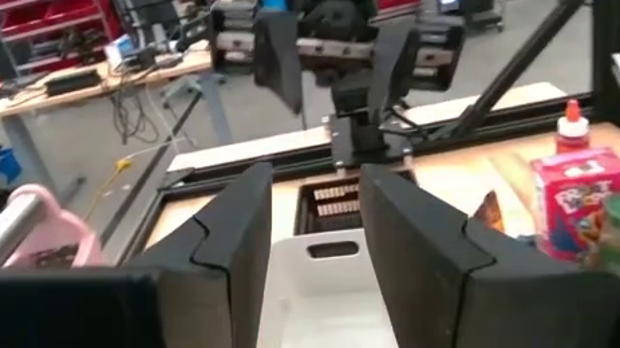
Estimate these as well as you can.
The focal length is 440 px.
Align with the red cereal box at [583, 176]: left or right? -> right
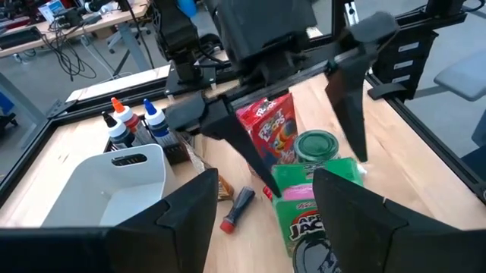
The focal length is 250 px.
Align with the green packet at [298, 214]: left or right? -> right
